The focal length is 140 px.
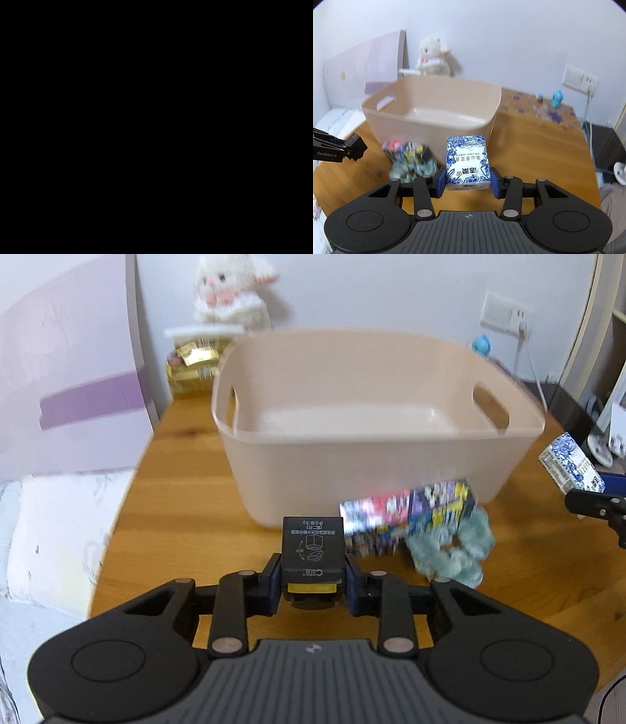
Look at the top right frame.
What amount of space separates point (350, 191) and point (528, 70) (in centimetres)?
71.8

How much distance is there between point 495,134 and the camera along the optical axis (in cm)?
37.6

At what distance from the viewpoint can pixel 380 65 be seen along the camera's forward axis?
0.670 m

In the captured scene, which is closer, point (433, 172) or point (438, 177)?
point (438, 177)

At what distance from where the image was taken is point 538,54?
1.563 feet

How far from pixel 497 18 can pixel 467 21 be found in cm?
13.2

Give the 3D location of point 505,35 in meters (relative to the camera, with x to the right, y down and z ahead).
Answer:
(0.149, -0.415, 0.475)

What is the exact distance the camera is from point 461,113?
0.419 m

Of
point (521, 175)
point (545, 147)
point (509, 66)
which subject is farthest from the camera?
point (509, 66)

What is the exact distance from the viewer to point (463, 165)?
138mm

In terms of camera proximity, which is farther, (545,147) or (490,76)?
(490,76)

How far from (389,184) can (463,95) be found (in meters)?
0.339

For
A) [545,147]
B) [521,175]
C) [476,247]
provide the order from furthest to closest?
[545,147]
[521,175]
[476,247]

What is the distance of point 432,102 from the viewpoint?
42.7 cm

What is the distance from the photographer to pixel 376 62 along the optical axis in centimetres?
66.9

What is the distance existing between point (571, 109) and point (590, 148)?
212 millimetres

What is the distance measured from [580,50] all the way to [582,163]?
1.492ft

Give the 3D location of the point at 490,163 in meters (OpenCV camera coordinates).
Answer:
(0.049, 0.056, 0.306)

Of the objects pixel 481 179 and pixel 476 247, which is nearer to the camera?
pixel 476 247

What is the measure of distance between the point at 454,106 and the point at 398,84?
18.4 centimetres

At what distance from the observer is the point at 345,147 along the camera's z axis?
0.642ft

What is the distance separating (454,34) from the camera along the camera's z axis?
0.536 meters

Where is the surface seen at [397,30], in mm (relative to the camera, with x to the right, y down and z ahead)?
(-396, -601, 582)
